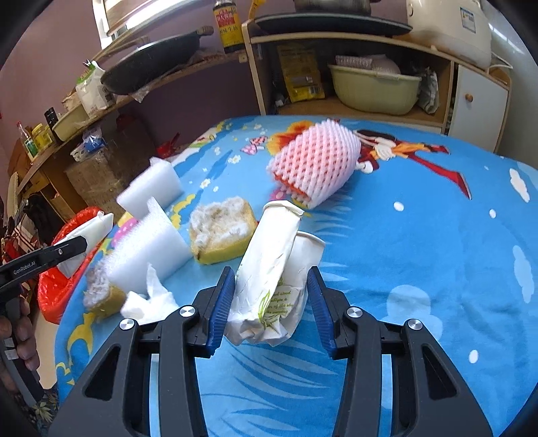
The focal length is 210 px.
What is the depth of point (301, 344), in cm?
13.2
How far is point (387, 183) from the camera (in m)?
0.226
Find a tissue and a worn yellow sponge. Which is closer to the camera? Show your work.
Tissue: at (148, 303), depth ~ 12.9 cm
Worn yellow sponge: at (220, 232), depth ~ 17.9 cm
Comparison: 12.9 < 17.9
Closer: tissue
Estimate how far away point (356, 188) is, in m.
0.228
